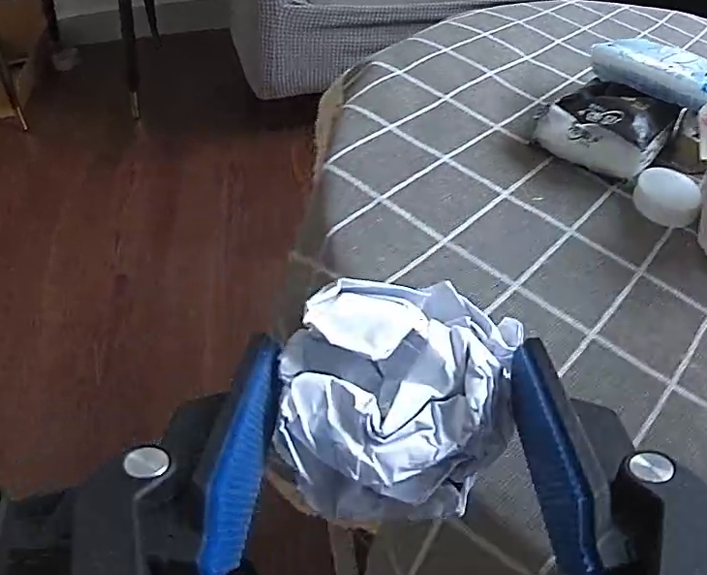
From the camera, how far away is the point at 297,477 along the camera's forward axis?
10.6cm

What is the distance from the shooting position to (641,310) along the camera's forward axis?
0.194 metres

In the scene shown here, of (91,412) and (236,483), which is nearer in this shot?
(236,483)

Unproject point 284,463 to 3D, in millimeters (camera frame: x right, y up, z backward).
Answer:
(-13, -33, -109)

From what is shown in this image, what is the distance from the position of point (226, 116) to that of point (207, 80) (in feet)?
0.606

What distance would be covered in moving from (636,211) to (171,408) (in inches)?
26.42

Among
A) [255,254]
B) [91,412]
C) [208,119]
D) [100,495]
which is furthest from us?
[208,119]

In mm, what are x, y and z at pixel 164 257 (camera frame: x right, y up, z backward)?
(-313, 43, -951)

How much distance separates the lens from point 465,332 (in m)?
0.116

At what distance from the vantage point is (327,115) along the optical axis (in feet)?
1.194

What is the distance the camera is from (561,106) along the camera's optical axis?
0.818 ft

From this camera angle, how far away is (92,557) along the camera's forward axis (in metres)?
0.062

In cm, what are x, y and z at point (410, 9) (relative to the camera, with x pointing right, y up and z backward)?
(10.0, 50.5, -100.1)

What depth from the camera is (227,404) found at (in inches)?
3.91

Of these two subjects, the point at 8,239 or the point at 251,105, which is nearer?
the point at 8,239

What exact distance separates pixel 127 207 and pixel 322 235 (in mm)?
917

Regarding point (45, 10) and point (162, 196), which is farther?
point (45, 10)

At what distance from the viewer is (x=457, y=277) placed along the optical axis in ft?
0.675

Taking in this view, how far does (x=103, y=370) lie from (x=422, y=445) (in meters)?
0.790

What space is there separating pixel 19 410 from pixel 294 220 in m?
0.551

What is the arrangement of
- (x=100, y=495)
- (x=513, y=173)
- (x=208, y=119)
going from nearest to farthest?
(x=100, y=495) < (x=513, y=173) < (x=208, y=119)

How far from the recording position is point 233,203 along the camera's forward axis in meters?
1.046

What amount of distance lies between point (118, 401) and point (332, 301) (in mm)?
734
